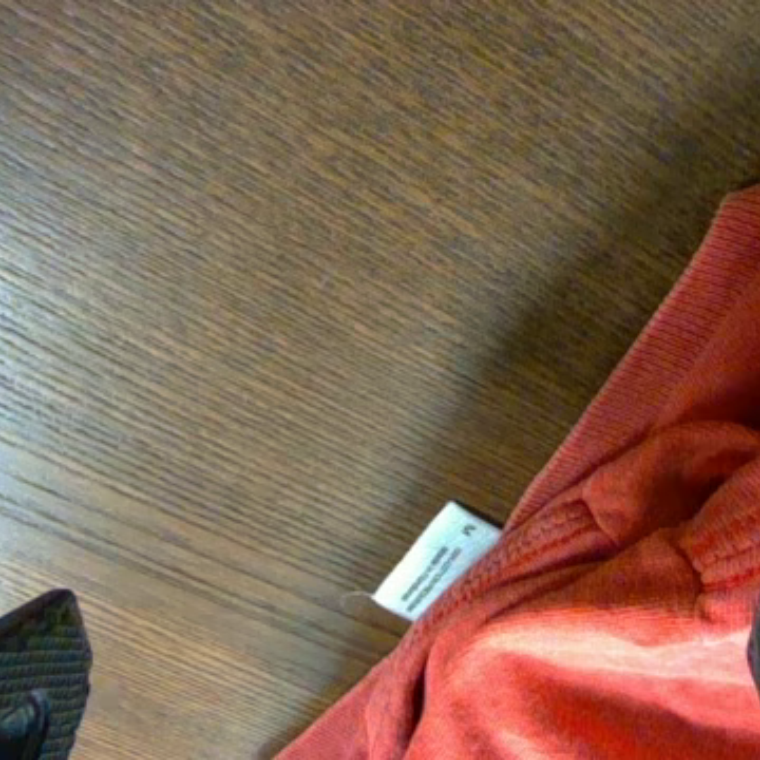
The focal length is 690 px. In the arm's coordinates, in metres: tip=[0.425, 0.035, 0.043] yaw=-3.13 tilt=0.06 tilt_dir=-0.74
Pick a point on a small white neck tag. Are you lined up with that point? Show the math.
Small white neck tag: at (457, 539)
Where the gripper would land: (432, 442)
Offset right in the image ≈ 0.006 m
Offset up in the image ≈ -0.024 m
Image right, in the arm's axes = (cos(yaw), sin(yaw)) = (cos(-3.13), sin(-3.13)) = (-1.000, -0.012)
Image up, in the arm's axes = (-sin(yaw), cos(yaw)) = (0.012, -1.000)
Move = offset right × image right + offset up × image up = 0.006 × (-1.000, -0.012) + (-0.024) × (0.012, -1.000) = (-0.006, 0.024) m
Goal = tip + move = (0.425, 0.035) + (-0.006, 0.024) = (0.419, 0.059) m
Distance to move = √((-0.006)² + 0.024²) = 0.025 m
Lined up (within 0.02 m)? 0.025 ≥ 0.02, so no
